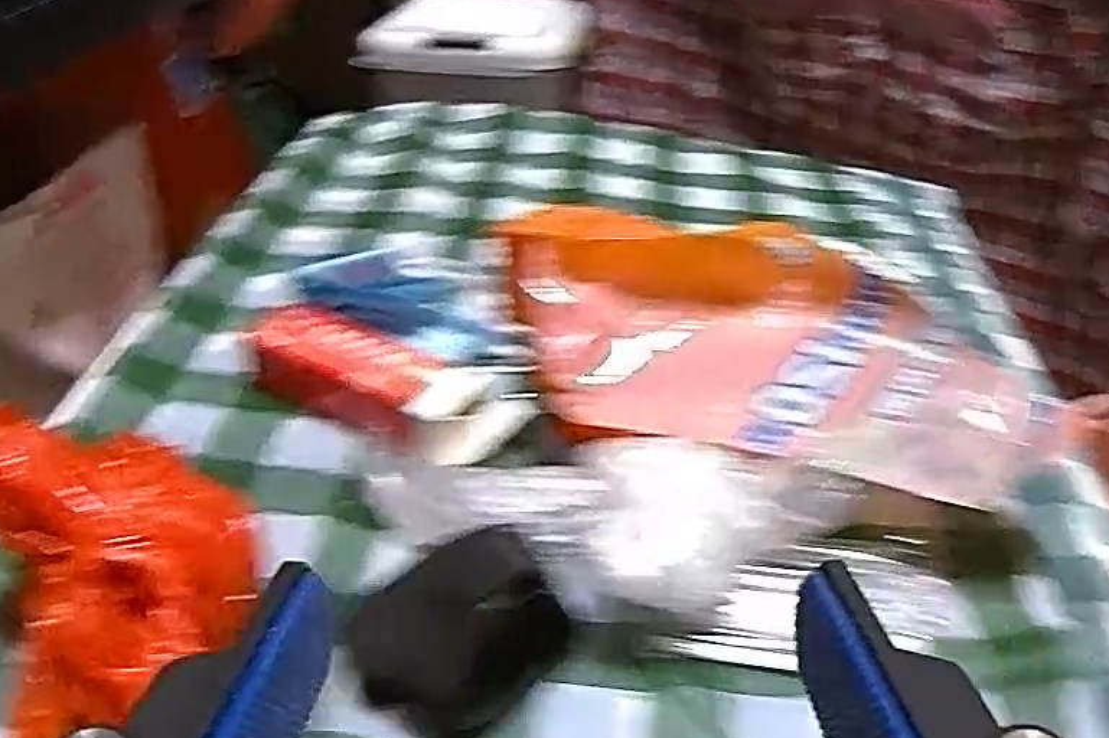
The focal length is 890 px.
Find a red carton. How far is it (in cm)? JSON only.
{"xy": [358, 369], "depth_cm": 35.2}
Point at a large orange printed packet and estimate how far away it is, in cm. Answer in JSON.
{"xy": [711, 333], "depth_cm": 37.1}
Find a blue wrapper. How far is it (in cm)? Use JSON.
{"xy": [372, 290], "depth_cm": 39.7}
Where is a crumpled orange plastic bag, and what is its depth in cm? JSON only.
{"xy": [105, 564], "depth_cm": 21.1}
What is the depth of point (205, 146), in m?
0.701
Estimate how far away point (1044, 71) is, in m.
0.711
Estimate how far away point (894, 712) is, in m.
0.082
